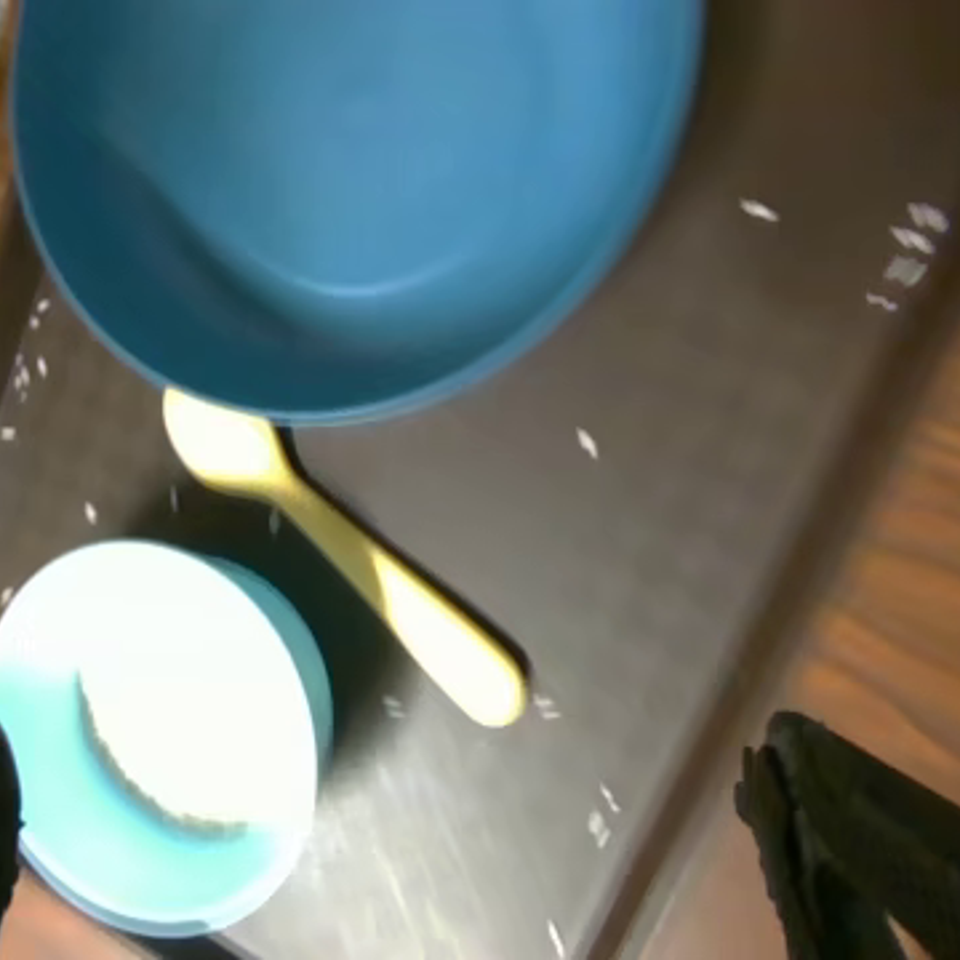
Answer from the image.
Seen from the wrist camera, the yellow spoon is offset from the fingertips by 5.0 centimetres to the left.
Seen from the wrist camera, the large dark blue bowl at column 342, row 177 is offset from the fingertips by 1.0 centimetres to the left.
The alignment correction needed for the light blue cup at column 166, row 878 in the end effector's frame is 6.7 centimetres to the left and 16.9 centimetres down.
